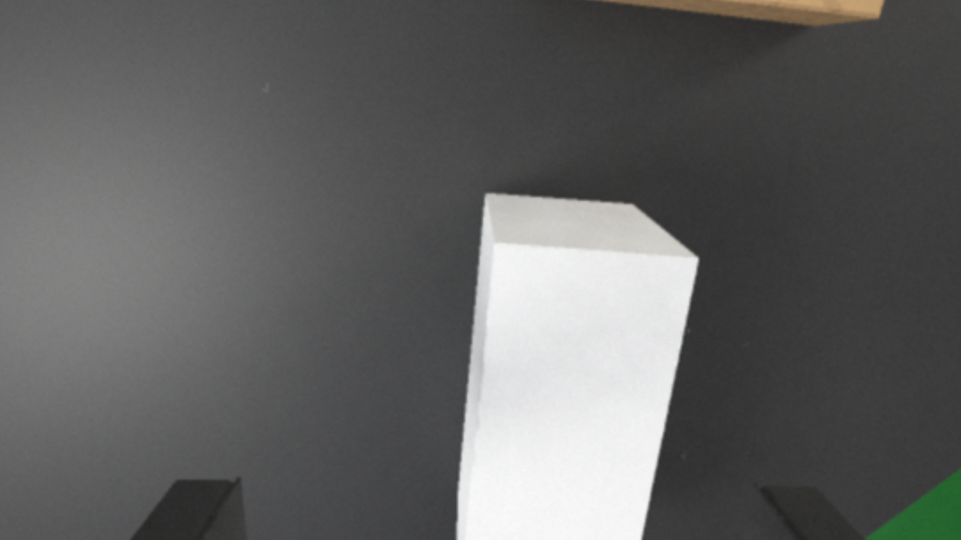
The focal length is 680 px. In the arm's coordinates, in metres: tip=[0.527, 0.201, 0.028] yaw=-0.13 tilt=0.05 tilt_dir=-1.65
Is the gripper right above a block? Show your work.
Block: pixel (563, 412)
Spot straight below the gripper: (489, 454)
Error right in the image ≈ 0.016 m
Error up in the image ≈ 0.011 m
Image right, in the arm's axes = (cos(yaw), sin(yaw)) = (cos(-0.13), sin(-0.13)) = (0.992, -0.130)
Image up, in the arm's axes = (-sin(yaw), cos(yaw)) = (0.130, 0.992)
Move = error right × image right + error up × image up = 0.016 × (0.992, -0.130) + 0.011 × (0.130, 0.992) = (0.017, 0.009) m
New position = tip + move = (0.527, 0.201) + (0.017, 0.009) = (0.544, 0.210) m
Distance to move = √(0.017² + 0.009²) = 0.019 m
Lined up (within 0.02 m)? 0.019 < 0.02, so yes
